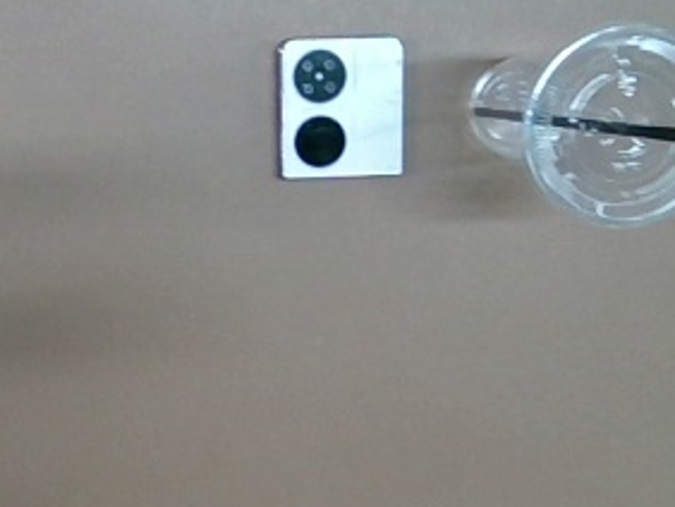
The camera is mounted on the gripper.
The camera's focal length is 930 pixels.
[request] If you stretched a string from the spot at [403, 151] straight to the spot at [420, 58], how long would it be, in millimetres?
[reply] about 58 mm
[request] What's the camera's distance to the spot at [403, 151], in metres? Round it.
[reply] about 0.59 m
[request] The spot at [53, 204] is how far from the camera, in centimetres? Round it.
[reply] about 56 cm
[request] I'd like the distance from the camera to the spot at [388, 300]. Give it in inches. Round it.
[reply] about 24 in
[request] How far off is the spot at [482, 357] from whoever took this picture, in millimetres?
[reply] about 630 mm
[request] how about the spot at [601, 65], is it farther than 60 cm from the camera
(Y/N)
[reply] N
